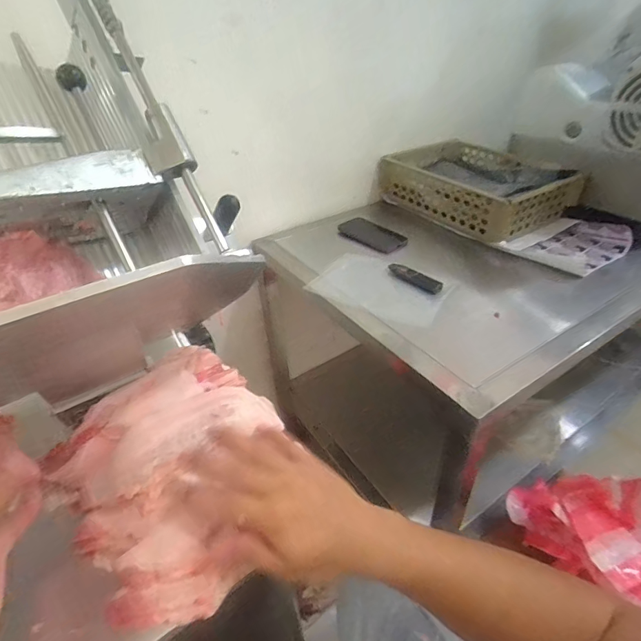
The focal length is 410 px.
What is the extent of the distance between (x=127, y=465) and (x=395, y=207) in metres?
0.951

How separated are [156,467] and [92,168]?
288mm

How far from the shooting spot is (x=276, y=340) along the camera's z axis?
3.912 ft

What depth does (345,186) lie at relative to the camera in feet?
3.833

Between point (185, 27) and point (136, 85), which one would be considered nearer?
point (136, 85)

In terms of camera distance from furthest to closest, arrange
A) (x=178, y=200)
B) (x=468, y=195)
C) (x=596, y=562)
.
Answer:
1. (x=468, y=195)
2. (x=596, y=562)
3. (x=178, y=200)

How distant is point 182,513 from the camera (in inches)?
14.23

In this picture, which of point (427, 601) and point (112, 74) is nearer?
point (427, 601)

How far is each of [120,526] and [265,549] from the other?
143 millimetres

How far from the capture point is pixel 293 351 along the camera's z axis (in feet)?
3.910

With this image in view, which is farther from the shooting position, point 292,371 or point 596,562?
point 292,371

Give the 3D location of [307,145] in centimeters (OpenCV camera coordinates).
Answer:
(-3.3, -44.7, 106.1)

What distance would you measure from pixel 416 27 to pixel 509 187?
636mm

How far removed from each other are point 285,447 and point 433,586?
169 millimetres

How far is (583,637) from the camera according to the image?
1.101ft

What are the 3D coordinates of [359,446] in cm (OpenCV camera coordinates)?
(10.6, 34.1, 112.5)

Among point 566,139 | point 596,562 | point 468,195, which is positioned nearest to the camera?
point 596,562

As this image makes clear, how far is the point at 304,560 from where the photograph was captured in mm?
328

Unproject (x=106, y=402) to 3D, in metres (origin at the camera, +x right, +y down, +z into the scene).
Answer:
(-0.229, 0.088, 0.444)

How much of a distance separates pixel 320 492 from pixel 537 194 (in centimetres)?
88.6

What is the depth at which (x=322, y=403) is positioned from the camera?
1229mm

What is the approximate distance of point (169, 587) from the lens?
0.349m

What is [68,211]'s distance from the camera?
0.405 metres
